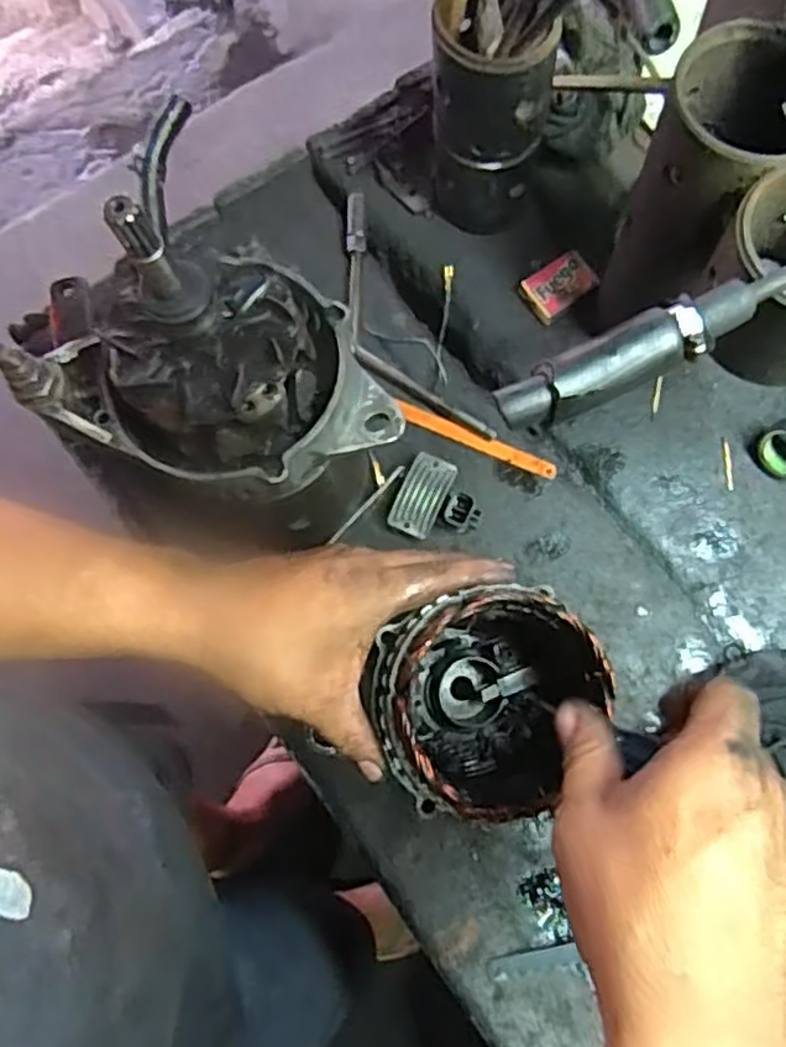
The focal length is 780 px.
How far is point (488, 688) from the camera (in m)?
0.403
